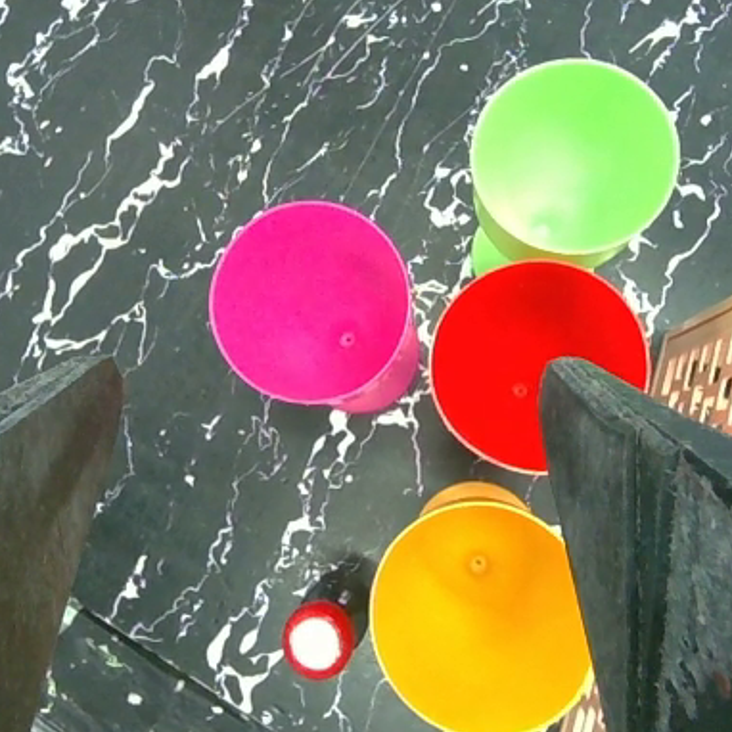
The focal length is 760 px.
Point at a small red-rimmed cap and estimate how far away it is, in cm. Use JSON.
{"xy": [317, 642], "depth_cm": 36.0}
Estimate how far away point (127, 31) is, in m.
0.529
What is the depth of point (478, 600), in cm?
37.0
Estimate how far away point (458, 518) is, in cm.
35.0
